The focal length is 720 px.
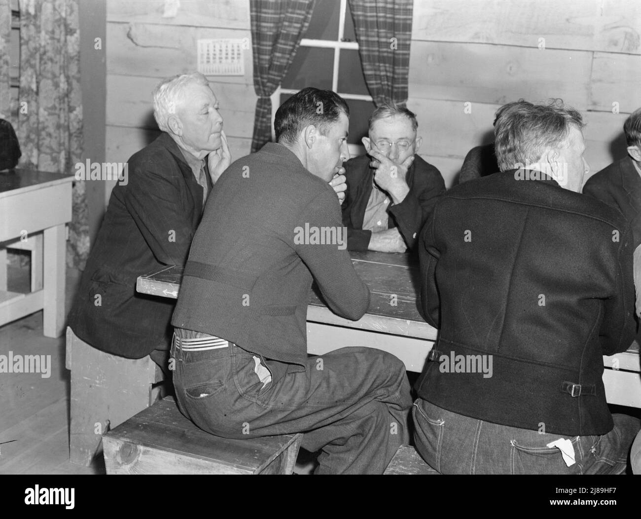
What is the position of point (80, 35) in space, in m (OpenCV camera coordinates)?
(-1.58, -1.47, 4.71)

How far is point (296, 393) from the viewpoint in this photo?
6.00 ft

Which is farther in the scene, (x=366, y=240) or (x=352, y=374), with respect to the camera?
(x=366, y=240)

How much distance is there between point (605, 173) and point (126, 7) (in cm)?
317

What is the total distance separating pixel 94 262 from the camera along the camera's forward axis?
2.49 meters

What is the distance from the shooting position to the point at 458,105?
4152 millimetres

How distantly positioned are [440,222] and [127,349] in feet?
3.99

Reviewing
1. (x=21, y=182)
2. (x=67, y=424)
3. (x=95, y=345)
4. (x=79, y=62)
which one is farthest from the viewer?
(x=79, y=62)

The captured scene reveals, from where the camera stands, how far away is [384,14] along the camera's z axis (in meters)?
4.10

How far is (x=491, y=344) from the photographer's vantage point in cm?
163

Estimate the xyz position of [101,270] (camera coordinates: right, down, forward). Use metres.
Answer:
(-0.75, 0.04, 2.46)

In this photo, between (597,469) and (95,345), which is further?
(95,345)

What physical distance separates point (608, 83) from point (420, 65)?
3.39ft

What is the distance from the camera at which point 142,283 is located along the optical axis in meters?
2.14

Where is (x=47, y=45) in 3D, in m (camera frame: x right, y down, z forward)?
(-1.75, -1.37, 4.59)

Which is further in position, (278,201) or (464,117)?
(464,117)

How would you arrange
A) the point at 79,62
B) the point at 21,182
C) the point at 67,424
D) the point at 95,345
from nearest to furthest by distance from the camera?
1. the point at 95,345
2. the point at 67,424
3. the point at 21,182
4. the point at 79,62

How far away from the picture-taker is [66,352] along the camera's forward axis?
2529 millimetres

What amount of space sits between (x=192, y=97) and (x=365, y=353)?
125cm

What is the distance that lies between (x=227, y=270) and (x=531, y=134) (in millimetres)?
806

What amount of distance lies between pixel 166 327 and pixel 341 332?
2.18 feet

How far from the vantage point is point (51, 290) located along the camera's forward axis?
393 centimetres

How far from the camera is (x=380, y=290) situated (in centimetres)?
218
